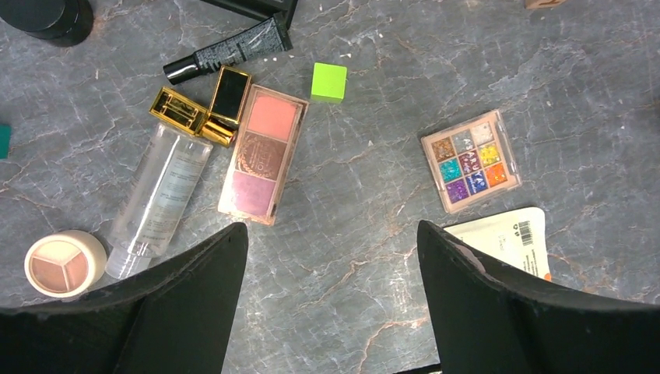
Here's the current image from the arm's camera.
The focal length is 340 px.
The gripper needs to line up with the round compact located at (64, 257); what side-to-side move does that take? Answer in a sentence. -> Taken left-right from the claw, the round compact located at (64, 257) is located 20.3 centimetres left.
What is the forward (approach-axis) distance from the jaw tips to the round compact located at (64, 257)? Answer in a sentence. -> The round compact located at (64, 257) lies ahead of the gripper tips, along the gripper axis, by 4.1 centimetres.
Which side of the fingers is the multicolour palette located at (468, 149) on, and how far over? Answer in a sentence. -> Seen from the wrist camera, the multicolour palette located at (468, 149) is offset from the fingertips by 11.8 centimetres right.
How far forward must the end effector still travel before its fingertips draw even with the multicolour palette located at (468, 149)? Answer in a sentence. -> Along the tool axis, the multicolour palette located at (468, 149) sits beyond the tool tip by 12.8 centimetres.
